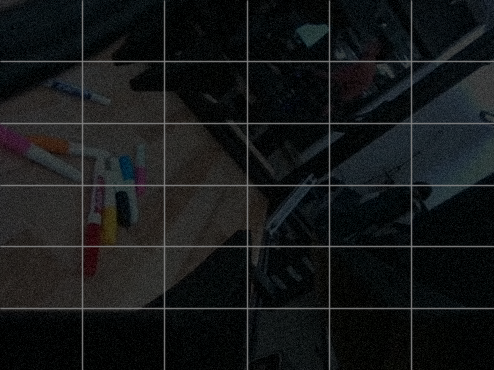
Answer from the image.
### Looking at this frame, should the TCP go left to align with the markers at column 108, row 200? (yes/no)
Yes

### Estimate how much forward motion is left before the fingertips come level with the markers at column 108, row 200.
7.6 in

